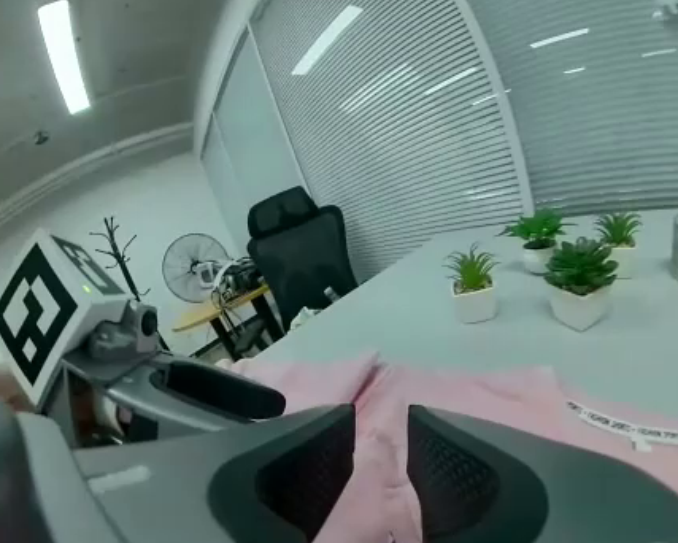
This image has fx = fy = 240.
Q1. In three-dimensional space, how far apart are point (202,338) and point (192,123)? Roughly is fine. Reply in plain English.
A1. Between point (202,338) and point (192,123), the distance is 271 cm.

Q2. In three-dimensional space, how far apart are point (500,83) and point (178,300)? Roughly is fine. Reply in plain English.
A2. Between point (500,83) and point (178,300), the distance is 357 cm.

Q3. In three-dimensional space, how far apart are point (192,186) and point (246,202)? Roughly is fine. Reply in plain English.
A3. Between point (192,186) and point (246,202), the distance is 140 cm.

Q4. Which is at a greater distance from the camera, point (229,243) or point (246,202)? Reply in plain English.
A4. When point (229,243) and point (246,202) are compared by camera distance, the farther is point (229,243).

Q5. the camera and point (500,83) more than 30 cm apart? Return a boolean.
A5. true

Q6. Depth reading at point (178,300)? Roughly is fine. Reply in plain English.
A6. In this image, the depth of point (178,300) is roughly 289 cm.

